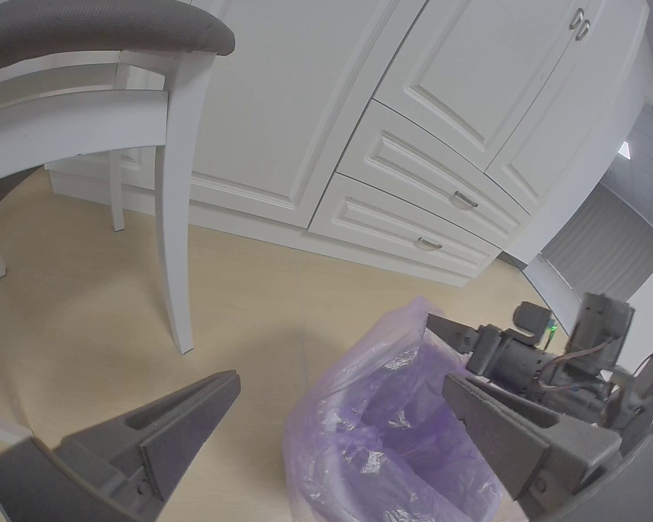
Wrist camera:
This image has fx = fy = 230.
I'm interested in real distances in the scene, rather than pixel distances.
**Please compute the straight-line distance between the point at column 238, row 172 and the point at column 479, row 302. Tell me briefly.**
roughly 111.6cm

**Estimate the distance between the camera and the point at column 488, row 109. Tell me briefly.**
I'd estimate 41.6cm.

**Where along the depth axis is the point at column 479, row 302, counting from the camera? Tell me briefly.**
Its depth is about 93.5cm.

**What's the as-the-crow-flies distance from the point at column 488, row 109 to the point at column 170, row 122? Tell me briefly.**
roughly 65.0cm

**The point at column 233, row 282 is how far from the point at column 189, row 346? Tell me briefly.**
It's about 19.0cm.

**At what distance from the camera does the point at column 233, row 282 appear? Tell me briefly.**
Somewhere near 50.3cm.

